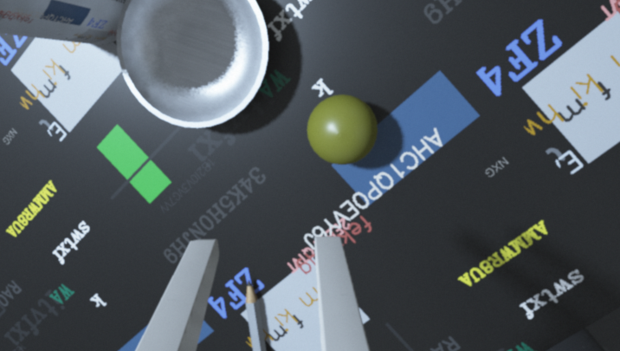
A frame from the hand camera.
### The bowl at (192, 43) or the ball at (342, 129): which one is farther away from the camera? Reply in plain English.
The more distant is the bowl.

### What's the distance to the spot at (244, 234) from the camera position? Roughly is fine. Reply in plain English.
Roughly 11 in from the viewpoint.

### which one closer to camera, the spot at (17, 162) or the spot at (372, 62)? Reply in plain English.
The spot at (372, 62) is nearer.

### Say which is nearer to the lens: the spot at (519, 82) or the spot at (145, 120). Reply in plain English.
The closer one is the spot at (519, 82).

